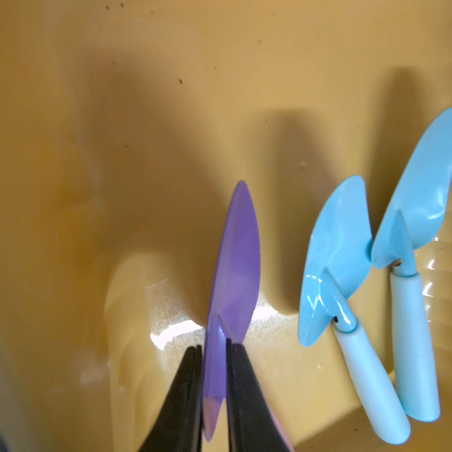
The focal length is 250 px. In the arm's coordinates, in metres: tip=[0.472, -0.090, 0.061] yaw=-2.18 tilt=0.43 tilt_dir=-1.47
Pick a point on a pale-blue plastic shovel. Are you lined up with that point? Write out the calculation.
Pale-blue plastic shovel: at (414, 215)
Going straight down, the gripper lands at: (186, 310)
Offset right in the image ≈ 0.152 m
Offset up in the image ≈ 0.038 m
Image right, in the arm's axes = (cos(yaw), sin(yaw)) = (cos(-2.18), sin(-2.18)) = (-0.572, -0.820)
Image up, in the arm's axes = (-sin(yaw), cos(yaw)) = (0.820, -0.572)
Move = offset right * image right + offset up * image up = 0.152 * (-0.572, -0.820) + 0.038 * (0.820, -0.572) = (-0.056, -0.146) m
Target = tip + move = (0.472, -0.090) + (-0.056, -0.146) = (0.416, -0.236) m
Length of the move = sqrt((-0.056)^2 + (-0.146)^2) = 0.156 m
Lined up (within 0.02 m)? 0.156 >= 0.02, so no
